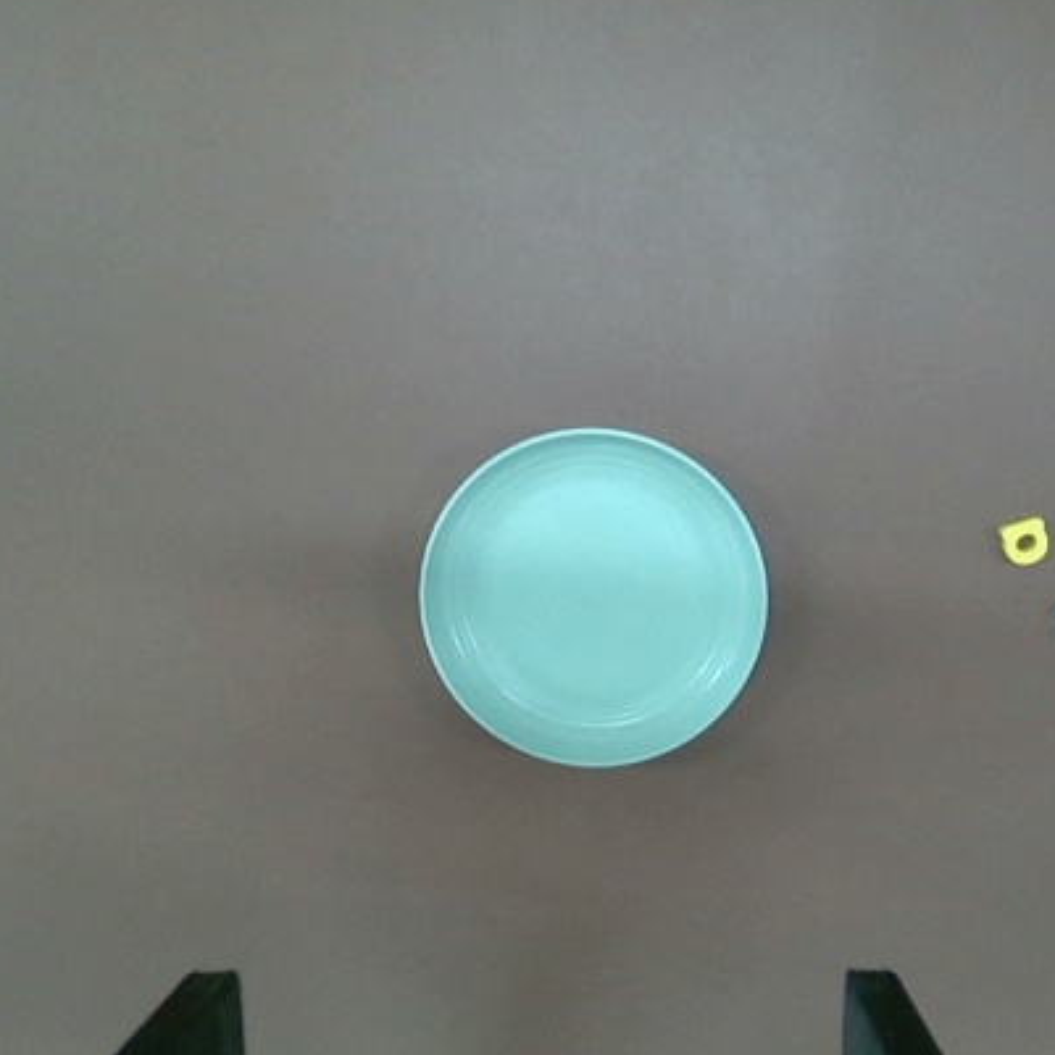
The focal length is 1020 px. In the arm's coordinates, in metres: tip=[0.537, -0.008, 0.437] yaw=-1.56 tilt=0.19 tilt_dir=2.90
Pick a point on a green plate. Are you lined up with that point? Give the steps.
Green plate: at (595, 595)
Where the gripper would land: (627, 510)
Offset right in the picture ≈ -0.020 m
Offset up in the picture ≈ -0.050 m
Picture right, in the arm's axes = (cos(yaw), sin(yaw)) = (cos(-1.56), sin(-1.56)) = (0.011, -1.000)
Picture up, in the arm's axes = (-sin(yaw), cos(yaw)) = (1.000, 0.011)
Move = offset right · picture right + offset up · picture up = -0.020 · (0.011, -1.000) + (-0.050) · (1.000, 0.011) = (-0.050, 0.019) m
Goal = tip + move = (0.537, -0.008) + (-0.050, 0.019) = (0.487, 0.011) m
Distance to move = √((-0.050)² + 0.019²) = 0.053 m
Lined up (within 0.02 m)? 0.053 ≥ 0.02, so no
